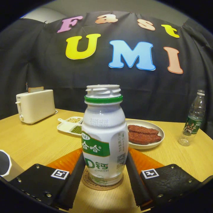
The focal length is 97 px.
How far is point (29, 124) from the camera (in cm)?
39.5
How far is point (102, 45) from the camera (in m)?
0.663
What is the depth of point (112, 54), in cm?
66.8
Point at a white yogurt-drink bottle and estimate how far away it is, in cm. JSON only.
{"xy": [104, 139], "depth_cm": 8.5}
